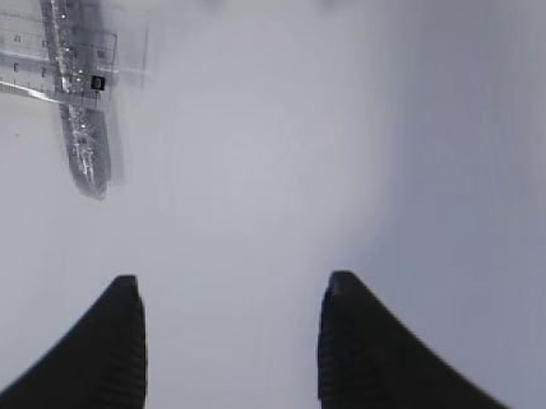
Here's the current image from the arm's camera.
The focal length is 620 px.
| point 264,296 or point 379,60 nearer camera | point 379,60 |
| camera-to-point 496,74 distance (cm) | 23.1 |
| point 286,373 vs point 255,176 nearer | point 255,176 |
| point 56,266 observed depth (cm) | 26.9 |
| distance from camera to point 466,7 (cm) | 22.2 |
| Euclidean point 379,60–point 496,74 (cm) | 4.2 |
